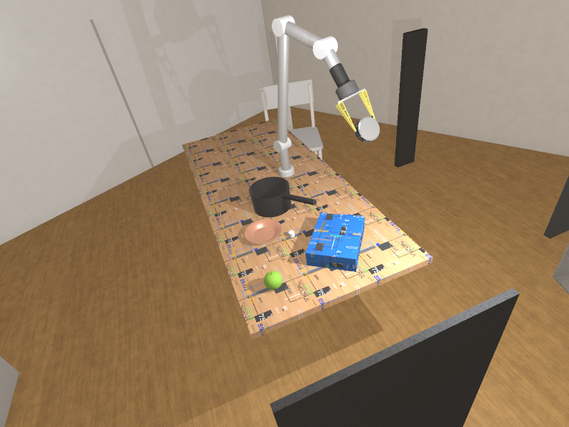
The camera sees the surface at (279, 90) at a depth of 1.4 m.
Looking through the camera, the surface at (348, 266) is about 1.1 m away.
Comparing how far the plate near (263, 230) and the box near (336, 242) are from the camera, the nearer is the box.
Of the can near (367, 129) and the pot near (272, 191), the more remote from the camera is the pot.
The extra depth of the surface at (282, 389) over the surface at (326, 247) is 0.5 m.
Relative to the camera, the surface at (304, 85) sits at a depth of 2.7 m.
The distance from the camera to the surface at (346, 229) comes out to 1.2 m.
